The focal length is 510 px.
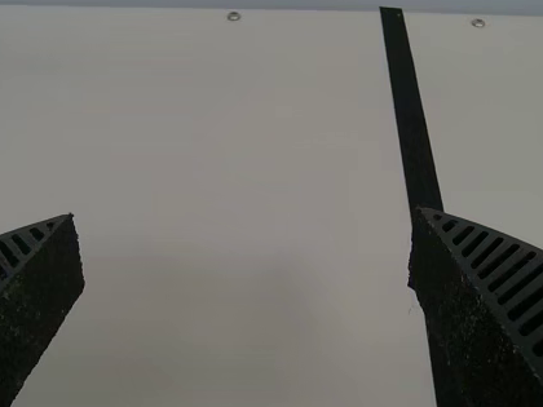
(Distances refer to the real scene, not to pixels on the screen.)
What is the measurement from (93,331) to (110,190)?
0.117 m

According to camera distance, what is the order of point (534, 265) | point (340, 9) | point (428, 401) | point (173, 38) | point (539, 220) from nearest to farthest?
point (534, 265) < point (428, 401) < point (539, 220) < point (173, 38) < point (340, 9)

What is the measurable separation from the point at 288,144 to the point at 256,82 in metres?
0.089

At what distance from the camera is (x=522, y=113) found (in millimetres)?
433

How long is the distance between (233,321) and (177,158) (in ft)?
0.499

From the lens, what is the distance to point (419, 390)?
273 millimetres

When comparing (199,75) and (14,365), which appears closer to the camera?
(14,365)

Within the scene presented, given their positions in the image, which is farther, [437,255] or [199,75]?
[199,75]

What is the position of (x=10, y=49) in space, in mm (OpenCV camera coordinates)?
(-258, -152, 511)

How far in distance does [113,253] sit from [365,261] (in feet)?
0.549

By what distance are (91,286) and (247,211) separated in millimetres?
116

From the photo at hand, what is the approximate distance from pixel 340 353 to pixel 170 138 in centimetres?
22.4

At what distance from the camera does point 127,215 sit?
1.186 ft

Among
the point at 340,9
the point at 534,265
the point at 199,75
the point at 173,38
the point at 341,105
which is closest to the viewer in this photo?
the point at 534,265

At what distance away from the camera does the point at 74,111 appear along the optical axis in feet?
1.450

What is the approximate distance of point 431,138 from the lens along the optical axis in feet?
1.348

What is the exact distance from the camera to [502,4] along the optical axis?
1.929ft

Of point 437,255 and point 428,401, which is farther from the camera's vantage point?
point 428,401

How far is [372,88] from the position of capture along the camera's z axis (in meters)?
0.457

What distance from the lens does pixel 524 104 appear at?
44.1 cm

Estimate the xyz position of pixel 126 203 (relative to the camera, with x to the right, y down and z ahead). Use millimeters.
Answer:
(-105, 0, 369)

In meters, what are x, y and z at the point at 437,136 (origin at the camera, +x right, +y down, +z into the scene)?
(0.135, -0.054, 0.413)

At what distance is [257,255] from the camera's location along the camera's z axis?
336mm
